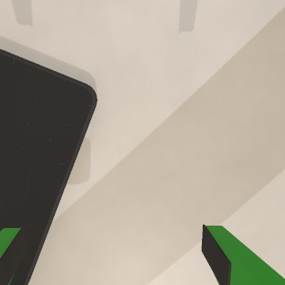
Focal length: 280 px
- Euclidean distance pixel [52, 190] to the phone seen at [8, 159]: 0.033 metres
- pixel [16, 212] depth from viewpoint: 0.171 metres
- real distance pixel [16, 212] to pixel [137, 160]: 0.084 metres
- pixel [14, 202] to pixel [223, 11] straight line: 0.171 metres
